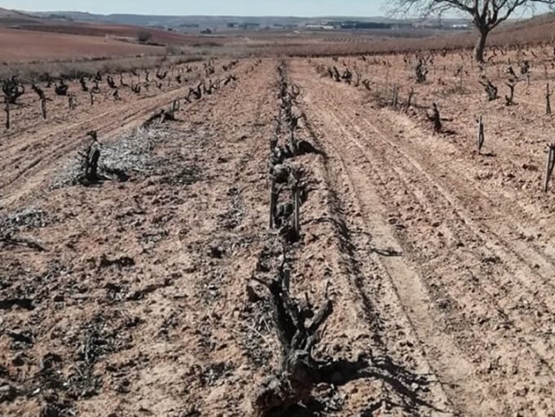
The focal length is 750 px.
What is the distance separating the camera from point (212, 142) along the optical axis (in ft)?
60.6

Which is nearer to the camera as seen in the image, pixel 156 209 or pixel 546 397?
pixel 546 397

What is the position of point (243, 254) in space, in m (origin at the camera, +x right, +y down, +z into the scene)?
(-0.42, 0.56, 9.30)

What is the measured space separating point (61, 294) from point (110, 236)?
2269 mm

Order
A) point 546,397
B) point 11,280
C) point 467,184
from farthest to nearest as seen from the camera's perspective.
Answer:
point 467,184
point 11,280
point 546,397

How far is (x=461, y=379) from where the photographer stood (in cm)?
611

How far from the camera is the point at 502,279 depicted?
8.11 meters

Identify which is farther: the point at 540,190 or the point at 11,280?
the point at 540,190

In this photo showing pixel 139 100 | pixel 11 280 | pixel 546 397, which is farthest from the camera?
pixel 139 100

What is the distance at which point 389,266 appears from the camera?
874 cm

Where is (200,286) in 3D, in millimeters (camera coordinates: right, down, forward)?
(-847, 854, 8294)

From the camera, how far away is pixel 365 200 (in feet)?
38.6

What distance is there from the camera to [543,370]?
6.13 meters

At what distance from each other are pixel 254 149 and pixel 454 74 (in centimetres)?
2001

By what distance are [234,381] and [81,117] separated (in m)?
20.0

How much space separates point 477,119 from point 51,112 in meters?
14.6

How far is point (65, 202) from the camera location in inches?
477

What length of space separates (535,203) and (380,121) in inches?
387

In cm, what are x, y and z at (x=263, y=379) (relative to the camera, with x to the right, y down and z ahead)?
(-11, 136, 602)

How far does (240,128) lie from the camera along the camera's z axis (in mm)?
20530

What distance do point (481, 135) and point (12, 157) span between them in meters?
10.00

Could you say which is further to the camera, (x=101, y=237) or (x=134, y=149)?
(x=134, y=149)

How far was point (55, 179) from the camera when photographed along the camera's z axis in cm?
1410
